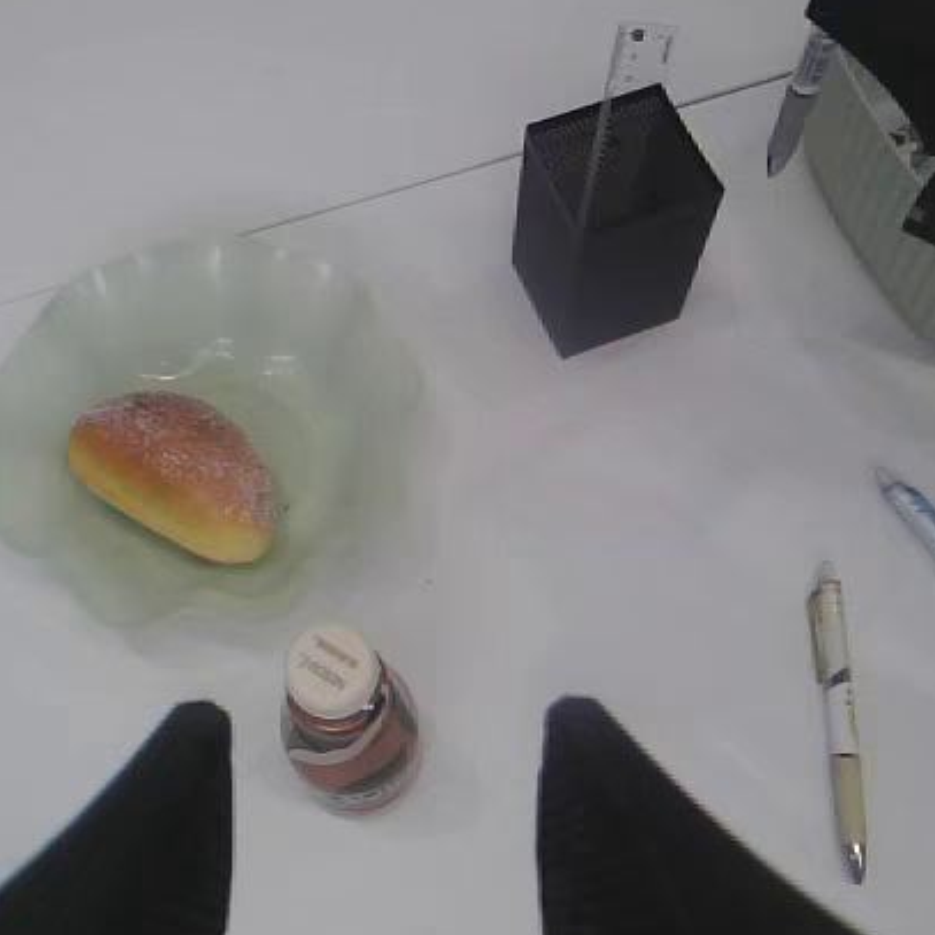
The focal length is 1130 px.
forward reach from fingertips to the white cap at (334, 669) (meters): 0.235
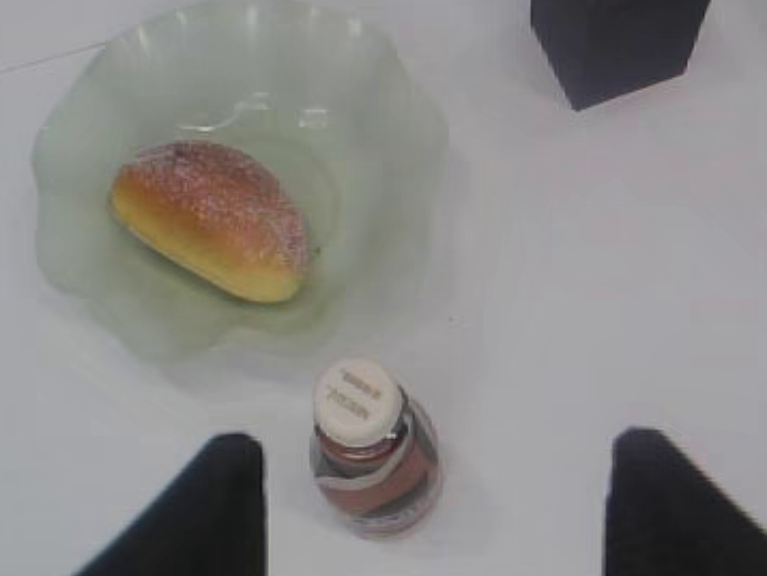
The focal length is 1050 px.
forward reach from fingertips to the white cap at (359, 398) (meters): 0.235
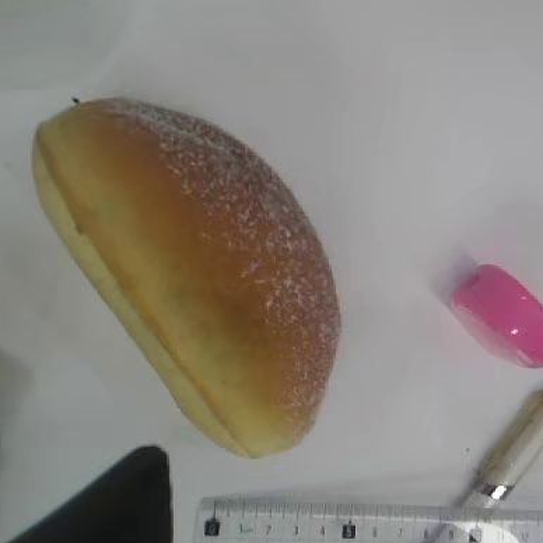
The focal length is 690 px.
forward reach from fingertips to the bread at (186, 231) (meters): 0.068
